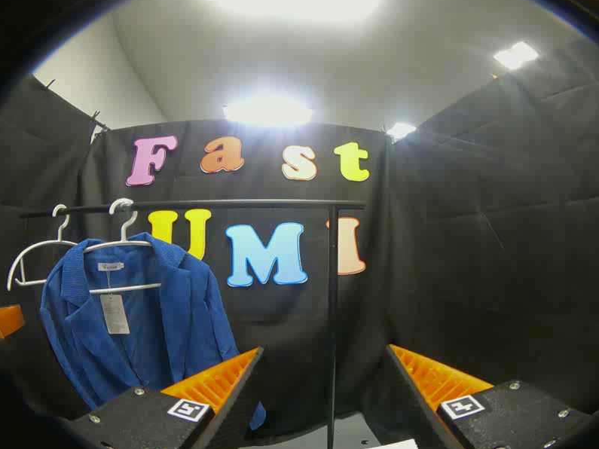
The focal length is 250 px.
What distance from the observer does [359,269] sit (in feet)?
3.804

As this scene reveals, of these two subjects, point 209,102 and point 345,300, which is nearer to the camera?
point 345,300

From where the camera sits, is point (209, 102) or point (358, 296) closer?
point (358, 296)

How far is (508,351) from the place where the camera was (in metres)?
0.431

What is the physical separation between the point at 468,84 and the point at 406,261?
2.633 meters

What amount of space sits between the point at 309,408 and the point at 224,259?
0.996 m

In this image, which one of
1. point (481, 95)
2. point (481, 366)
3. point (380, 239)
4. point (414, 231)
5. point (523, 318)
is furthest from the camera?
point (380, 239)

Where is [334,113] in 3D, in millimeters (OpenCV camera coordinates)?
(419, -1691, 2902)

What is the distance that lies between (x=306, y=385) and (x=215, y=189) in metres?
1.208

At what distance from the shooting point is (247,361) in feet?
0.409

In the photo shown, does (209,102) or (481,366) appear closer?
(481,366)

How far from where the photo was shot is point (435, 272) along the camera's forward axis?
0.866 meters

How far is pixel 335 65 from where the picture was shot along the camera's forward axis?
6.304 feet

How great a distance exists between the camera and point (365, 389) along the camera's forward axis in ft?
3.473

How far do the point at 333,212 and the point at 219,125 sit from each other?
1164 mm

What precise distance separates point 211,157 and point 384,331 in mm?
1406

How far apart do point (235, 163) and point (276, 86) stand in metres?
1.786

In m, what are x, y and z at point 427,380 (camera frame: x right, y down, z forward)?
(0.062, 0.087, 0.084)

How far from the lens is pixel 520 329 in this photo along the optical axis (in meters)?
0.421

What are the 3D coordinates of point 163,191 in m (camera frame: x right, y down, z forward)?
(-0.715, -0.205, 1.121)

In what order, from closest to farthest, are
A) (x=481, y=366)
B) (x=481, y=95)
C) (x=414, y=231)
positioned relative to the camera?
(x=481, y=366)
(x=481, y=95)
(x=414, y=231)

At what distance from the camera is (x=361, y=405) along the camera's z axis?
1029mm

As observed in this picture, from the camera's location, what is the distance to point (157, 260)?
1.454 feet
